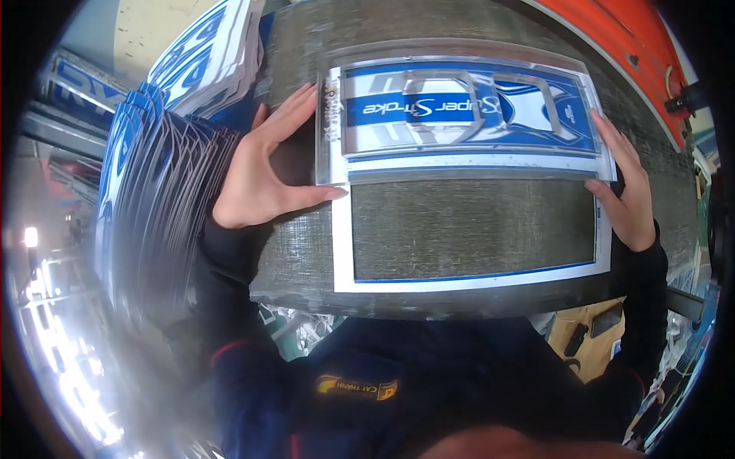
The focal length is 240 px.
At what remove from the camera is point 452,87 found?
7.69 inches

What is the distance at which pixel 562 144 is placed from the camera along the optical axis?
0.161 m

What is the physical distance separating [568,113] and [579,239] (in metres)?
0.137

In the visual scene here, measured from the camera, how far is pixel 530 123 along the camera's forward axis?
0.180 meters

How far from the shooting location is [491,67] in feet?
0.554

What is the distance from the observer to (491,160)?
0.172 metres

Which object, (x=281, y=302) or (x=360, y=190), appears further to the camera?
(x=281, y=302)

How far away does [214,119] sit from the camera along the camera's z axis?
0.269m

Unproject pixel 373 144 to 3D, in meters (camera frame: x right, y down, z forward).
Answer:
(0.004, -0.077, 0.208)

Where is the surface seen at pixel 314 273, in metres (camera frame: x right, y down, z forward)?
(-0.055, 0.047, 0.233)

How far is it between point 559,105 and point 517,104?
54 millimetres

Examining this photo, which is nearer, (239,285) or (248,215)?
(248,215)

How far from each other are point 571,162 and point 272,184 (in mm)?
282

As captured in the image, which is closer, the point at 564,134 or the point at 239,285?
the point at 564,134

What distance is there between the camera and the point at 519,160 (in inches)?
6.53

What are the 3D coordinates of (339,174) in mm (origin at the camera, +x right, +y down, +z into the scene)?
(-27, -49, 215)

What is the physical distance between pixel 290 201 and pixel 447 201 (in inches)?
5.55

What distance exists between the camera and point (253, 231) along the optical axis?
0.719 feet

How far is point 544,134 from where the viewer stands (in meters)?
0.168

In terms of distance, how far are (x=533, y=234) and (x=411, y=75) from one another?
20.0 centimetres

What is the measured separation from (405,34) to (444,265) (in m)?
0.260
